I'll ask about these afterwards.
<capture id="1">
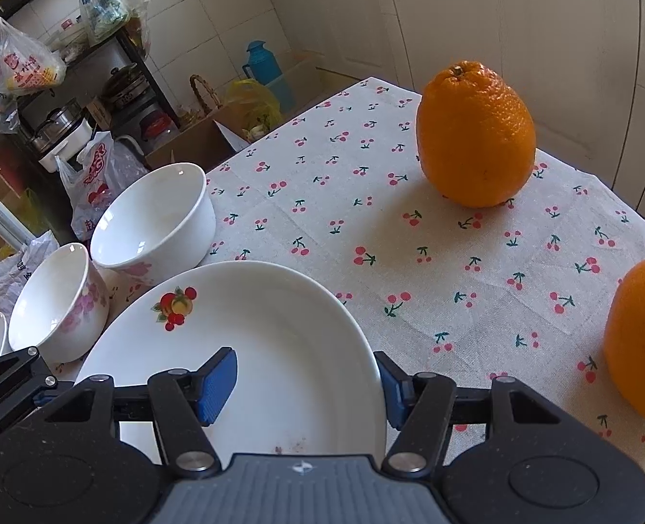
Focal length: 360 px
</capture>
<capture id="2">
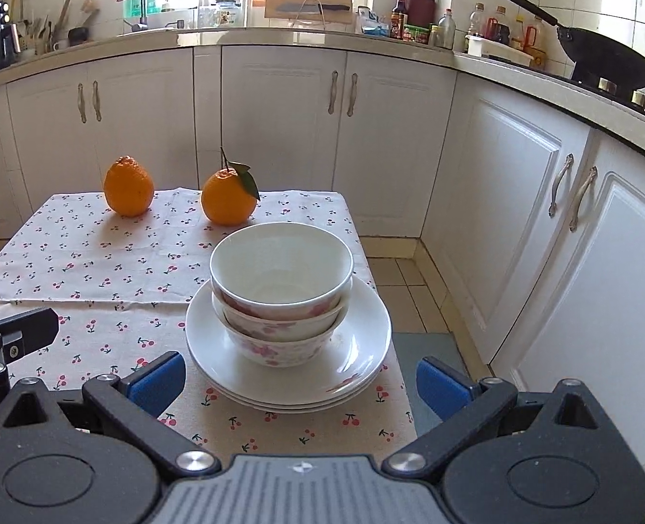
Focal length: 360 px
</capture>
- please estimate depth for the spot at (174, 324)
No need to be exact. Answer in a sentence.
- The camera is separated from the spot at (174, 324) by 35 cm.
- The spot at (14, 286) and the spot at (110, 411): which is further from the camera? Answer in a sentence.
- Looking at the spot at (14, 286) and the spot at (110, 411), the one further back is the spot at (14, 286).
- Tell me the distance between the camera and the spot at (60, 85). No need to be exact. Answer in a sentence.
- Seen from the camera, the spot at (60, 85) lies at a depth of 85 cm.
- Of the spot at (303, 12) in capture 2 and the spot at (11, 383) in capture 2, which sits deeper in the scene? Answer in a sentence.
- Checking the spot at (303, 12) in capture 2 against the spot at (11, 383) in capture 2, the farther from the camera turns out to be the spot at (303, 12) in capture 2.
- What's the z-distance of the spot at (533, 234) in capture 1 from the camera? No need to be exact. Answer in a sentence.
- The spot at (533, 234) in capture 1 appears at a camera distance of 20 cm.
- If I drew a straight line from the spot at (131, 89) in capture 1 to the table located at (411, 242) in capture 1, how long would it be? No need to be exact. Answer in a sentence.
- Going straight from the spot at (131, 89) in capture 1 to the table located at (411, 242) in capture 1 covers 144 cm.
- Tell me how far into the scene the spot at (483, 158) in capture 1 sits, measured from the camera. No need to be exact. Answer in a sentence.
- Seen from the camera, the spot at (483, 158) in capture 1 lies at a depth of 18 cm.
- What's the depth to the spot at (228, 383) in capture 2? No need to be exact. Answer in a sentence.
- The camera is separated from the spot at (228, 383) in capture 2 by 27 cm.
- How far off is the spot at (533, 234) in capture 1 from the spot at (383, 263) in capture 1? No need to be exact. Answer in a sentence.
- The segment joining the spot at (383, 263) in capture 1 and the spot at (533, 234) in capture 1 has a length of 10 cm.
